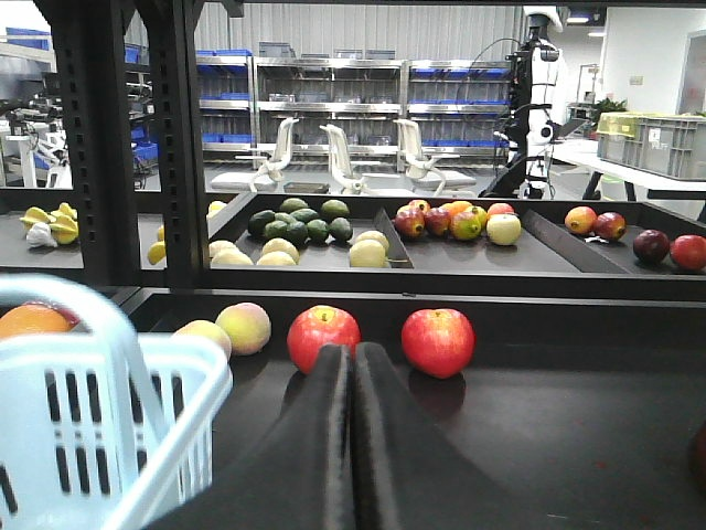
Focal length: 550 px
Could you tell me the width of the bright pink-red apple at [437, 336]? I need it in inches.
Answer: Maybe 3.7 in.
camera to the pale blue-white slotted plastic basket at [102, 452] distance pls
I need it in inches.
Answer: 16.1 in, roughly.
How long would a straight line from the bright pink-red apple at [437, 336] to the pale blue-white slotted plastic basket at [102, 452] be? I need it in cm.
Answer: That's roughly 41.8 cm.
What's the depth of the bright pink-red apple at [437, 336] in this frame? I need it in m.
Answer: It's roughly 0.703 m from the lens.
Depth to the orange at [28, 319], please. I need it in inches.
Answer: The depth is 27.6 in.
